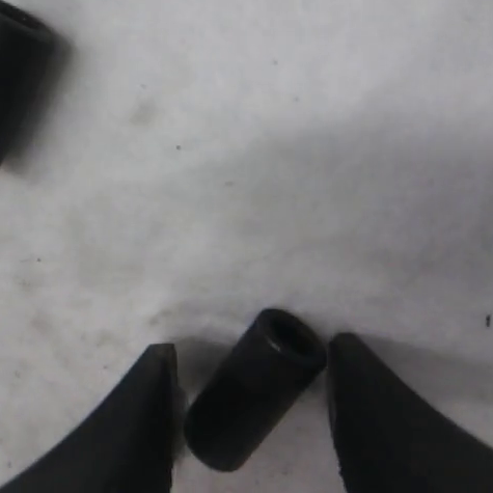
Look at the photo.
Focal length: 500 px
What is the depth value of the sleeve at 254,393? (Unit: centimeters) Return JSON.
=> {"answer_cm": 10.8}
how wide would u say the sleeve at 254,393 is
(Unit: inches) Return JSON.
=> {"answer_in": 0.7}
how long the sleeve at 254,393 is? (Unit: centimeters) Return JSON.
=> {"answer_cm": 3.9}
